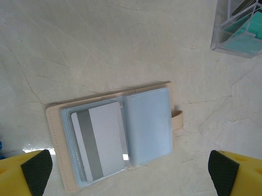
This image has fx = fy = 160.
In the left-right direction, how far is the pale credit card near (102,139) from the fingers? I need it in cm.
For the pale credit card near (102,139): 3.0 centimeters to the left.
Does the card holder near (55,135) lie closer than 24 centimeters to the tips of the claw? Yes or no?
Yes
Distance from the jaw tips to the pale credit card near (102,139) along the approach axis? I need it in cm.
Around 7.7 centimeters to go.
